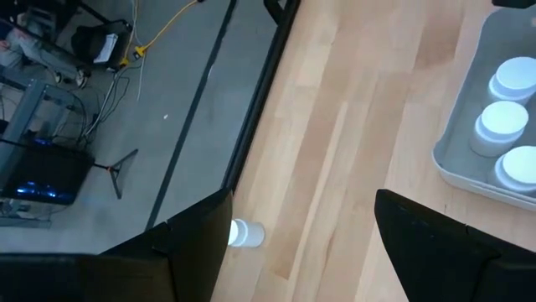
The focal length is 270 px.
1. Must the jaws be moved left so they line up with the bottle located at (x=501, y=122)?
No
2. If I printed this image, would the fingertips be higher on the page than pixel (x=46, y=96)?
No.
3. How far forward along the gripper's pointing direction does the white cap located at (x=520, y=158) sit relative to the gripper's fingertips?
Around 13.6 cm to go.
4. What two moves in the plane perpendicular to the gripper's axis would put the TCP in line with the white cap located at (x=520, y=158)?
It's 22.1 cm to the right and 3.4 cm down.
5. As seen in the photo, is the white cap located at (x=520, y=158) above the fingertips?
Yes.
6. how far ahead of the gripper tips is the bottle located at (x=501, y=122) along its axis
I'd say 16.3 cm.
